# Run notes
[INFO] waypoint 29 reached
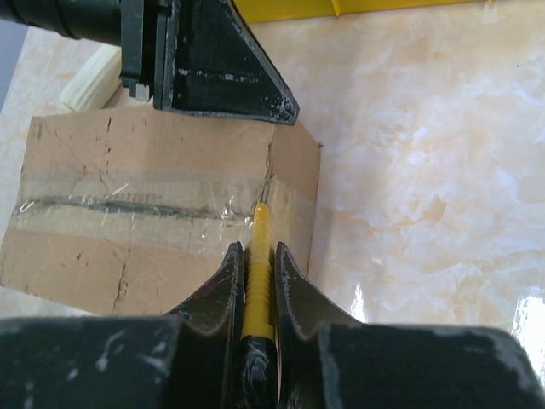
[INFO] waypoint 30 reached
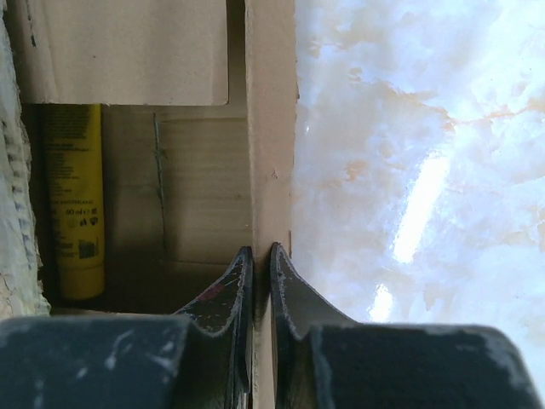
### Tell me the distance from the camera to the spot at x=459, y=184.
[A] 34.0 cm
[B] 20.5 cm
[B] 20.5 cm

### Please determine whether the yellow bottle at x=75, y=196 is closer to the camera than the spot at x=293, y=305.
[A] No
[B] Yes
[A] No

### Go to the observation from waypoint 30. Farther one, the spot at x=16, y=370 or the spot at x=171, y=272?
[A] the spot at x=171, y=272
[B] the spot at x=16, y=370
[A] the spot at x=171, y=272

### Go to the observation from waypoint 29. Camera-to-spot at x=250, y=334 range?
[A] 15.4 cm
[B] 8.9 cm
[B] 8.9 cm

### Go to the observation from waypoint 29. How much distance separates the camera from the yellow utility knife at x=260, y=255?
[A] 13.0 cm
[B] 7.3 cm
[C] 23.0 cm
[A] 13.0 cm

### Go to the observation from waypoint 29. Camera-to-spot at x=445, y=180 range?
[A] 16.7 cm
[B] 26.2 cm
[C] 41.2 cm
[B] 26.2 cm

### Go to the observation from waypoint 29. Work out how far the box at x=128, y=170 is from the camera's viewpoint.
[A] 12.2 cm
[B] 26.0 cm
[B] 26.0 cm

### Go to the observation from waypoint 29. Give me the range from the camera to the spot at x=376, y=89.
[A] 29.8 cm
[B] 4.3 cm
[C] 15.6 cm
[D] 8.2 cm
[A] 29.8 cm

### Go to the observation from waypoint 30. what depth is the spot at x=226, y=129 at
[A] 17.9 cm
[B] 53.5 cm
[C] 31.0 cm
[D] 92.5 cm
[A] 17.9 cm

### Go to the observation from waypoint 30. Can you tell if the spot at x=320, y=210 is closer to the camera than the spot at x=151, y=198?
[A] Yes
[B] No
[B] No

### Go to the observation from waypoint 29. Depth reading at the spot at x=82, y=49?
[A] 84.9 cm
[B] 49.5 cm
[B] 49.5 cm

